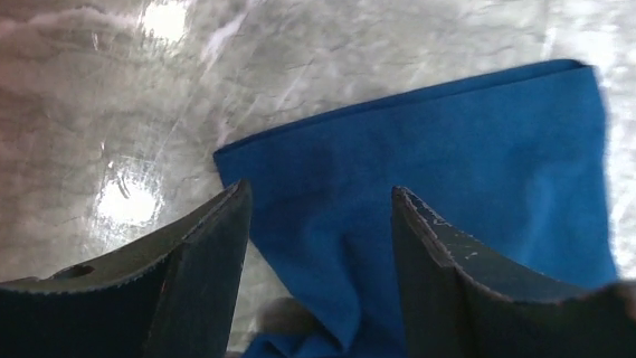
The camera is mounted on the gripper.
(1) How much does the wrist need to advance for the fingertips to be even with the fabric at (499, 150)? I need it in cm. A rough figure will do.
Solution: Roughly 4 centimetres ahead of the tips.
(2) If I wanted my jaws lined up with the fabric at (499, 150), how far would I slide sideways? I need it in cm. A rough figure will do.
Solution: Should be 7 centimetres to the right.
